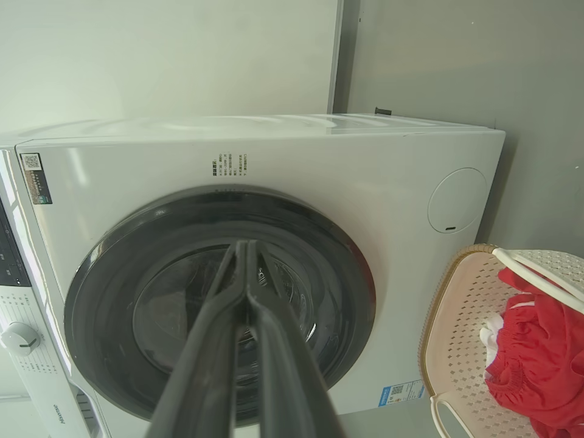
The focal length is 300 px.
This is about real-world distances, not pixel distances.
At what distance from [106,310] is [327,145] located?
1.322 feet

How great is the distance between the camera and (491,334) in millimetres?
489

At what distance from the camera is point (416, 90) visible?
2.435 ft

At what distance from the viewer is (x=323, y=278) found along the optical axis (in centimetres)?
48.0

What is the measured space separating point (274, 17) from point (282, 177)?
0.71m

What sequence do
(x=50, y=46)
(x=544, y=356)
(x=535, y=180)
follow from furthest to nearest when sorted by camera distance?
(x=50, y=46), (x=535, y=180), (x=544, y=356)

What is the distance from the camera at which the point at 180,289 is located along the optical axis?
1.570 feet

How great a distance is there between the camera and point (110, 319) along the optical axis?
41.8cm

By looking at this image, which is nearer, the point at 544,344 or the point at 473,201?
the point at 544,344

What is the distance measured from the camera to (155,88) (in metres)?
0.89

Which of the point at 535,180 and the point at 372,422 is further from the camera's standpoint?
the point at 372,422

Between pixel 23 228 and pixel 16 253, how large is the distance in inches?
1.94

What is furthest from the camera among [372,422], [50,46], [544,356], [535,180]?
[372,422]

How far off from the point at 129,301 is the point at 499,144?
2.033 feet

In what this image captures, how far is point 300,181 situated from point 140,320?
1.120 feet

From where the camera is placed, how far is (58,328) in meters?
0.44

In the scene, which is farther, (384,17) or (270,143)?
(384,17)

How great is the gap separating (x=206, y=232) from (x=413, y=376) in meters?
0.56

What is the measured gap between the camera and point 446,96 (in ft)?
2.13

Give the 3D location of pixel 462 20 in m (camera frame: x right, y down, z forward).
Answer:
(0.319, -0.371, 0.603)

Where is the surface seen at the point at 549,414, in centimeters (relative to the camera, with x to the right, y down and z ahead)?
(34.9, 26.4, 39.6)

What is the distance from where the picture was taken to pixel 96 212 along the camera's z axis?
15.27 inches

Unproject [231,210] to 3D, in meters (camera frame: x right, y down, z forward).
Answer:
(-0.082, -0.011, 0.407)
